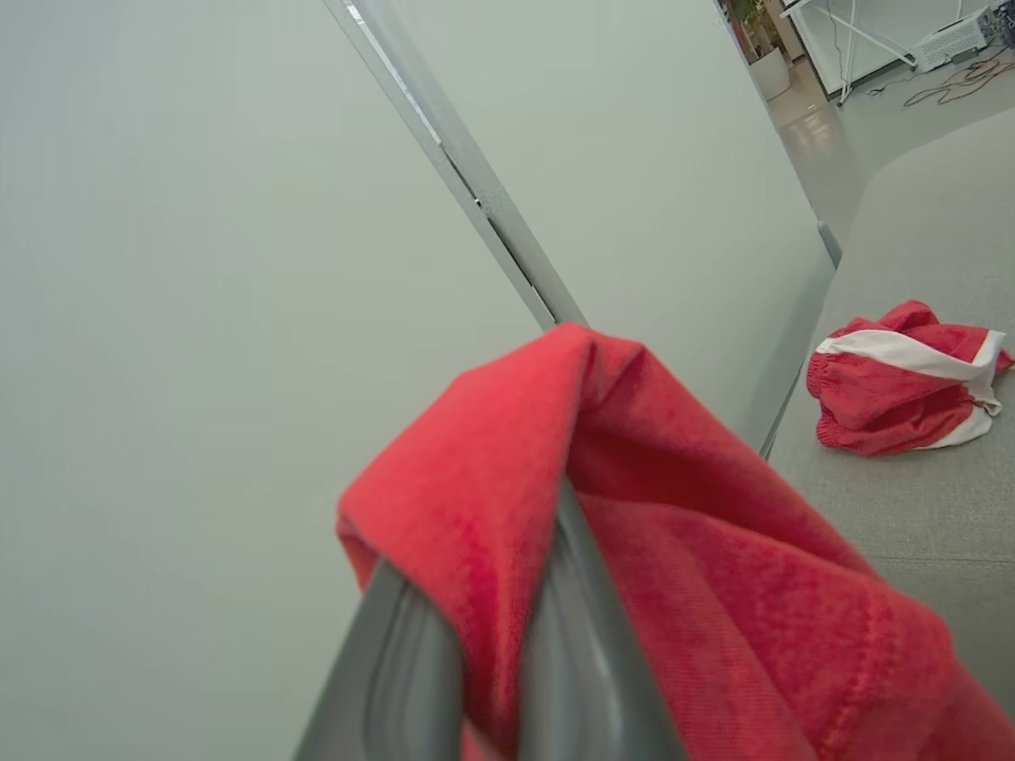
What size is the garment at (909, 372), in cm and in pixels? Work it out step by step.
Real span ≈ 13.4 cm
Edge pixels: (902, 305), (918, 449)
Apparent span = √((918 - 902)² + (449 - 305)²) = 145 px
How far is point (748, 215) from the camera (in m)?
1.101
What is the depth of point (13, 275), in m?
0.379
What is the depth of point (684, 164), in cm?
98.4
